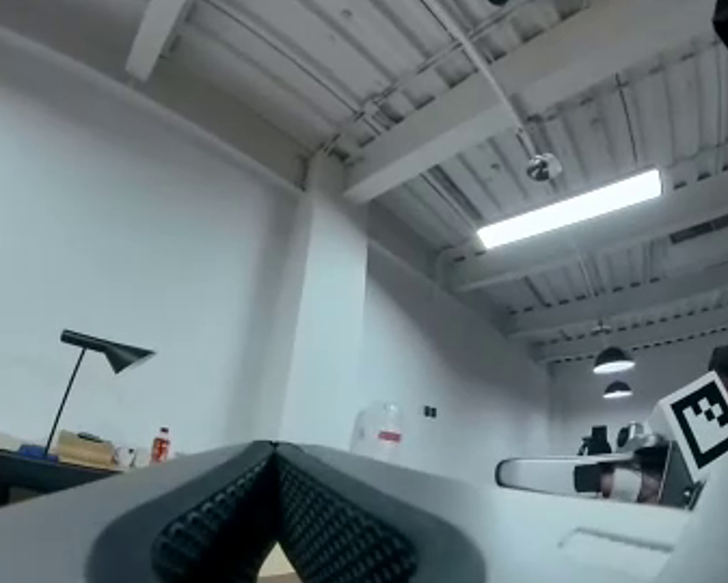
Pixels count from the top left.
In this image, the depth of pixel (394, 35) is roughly 1.61 m.
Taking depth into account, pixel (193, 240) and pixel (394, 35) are 1.66 m apart.
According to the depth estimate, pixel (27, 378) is 0.87 m from the camera.
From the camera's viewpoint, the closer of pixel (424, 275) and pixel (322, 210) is pixel (322, 210).
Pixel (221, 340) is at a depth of 1.65 m.
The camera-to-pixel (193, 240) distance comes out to 1.62 m.
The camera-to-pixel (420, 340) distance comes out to 3.17 m.
